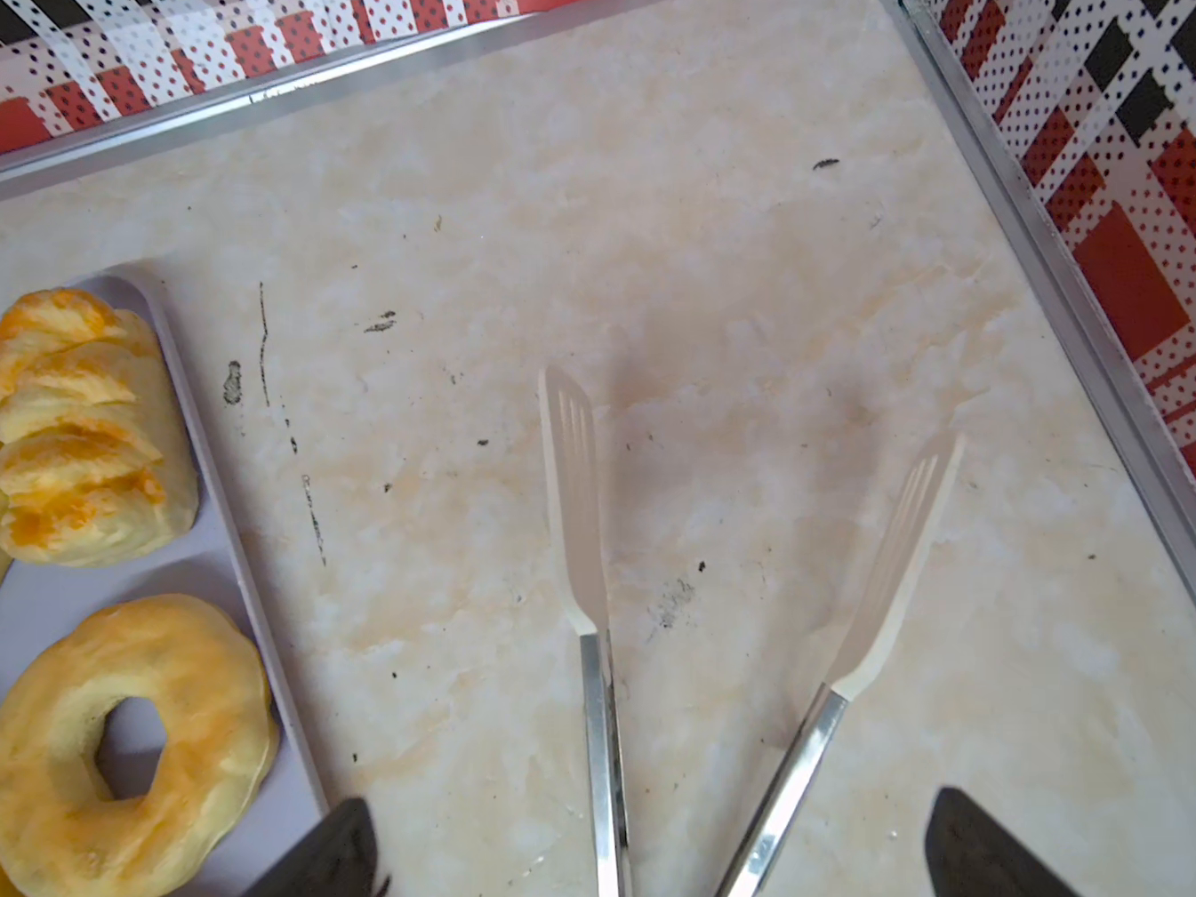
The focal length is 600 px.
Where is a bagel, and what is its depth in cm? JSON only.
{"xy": [91, 850], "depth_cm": 21.1}
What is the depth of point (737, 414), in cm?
26.9
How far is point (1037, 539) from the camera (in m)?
0.247
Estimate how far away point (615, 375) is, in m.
0.277
